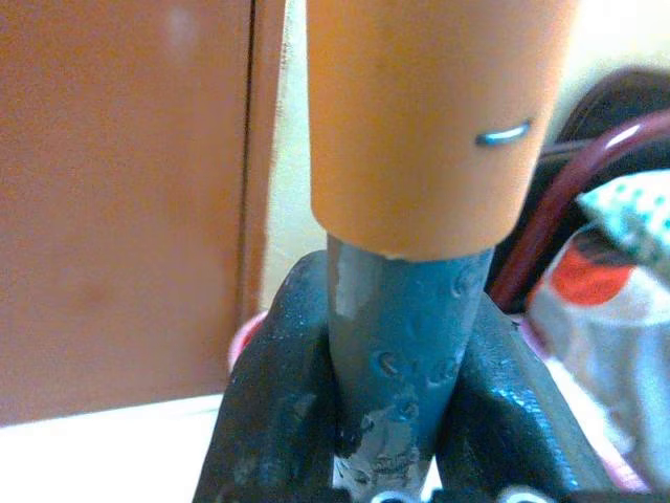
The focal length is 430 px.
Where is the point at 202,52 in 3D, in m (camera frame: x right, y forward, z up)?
(-0.164, 0.513, 0.238)

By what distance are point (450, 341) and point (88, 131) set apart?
59.2 centimetres

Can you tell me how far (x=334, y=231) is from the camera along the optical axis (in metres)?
0.058

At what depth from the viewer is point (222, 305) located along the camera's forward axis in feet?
2.595

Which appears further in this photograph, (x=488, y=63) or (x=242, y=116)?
(x=242, y=116)

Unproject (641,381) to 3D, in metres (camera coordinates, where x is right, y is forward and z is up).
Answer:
(0.406, 0.570, -0.176)

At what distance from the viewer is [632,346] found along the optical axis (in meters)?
0.581

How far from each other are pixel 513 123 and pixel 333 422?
0.167 ft

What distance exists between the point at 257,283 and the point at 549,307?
1.629 ft

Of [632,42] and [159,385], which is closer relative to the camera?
[632,42]

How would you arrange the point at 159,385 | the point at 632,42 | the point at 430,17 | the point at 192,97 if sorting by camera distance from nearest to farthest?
the point at 430,17, the point at 192,97, the point at 632,42, the point at 159,385

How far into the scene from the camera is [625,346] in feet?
1.930

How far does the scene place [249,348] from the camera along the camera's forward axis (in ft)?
0.216

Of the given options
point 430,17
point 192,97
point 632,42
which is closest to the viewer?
point 430,17

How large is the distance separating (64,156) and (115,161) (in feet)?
0.189

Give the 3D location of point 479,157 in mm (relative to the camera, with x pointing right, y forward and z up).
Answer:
(17, 51, 11)

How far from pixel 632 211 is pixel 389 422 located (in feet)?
2.200

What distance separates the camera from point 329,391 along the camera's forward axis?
0.064 m

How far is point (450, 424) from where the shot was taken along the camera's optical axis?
6.7 centimetres

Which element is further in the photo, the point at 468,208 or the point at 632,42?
the point at 632,42

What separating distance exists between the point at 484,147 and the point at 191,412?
2.998 feet

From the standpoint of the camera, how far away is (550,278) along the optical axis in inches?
27.22

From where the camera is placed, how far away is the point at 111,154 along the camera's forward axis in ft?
1.809
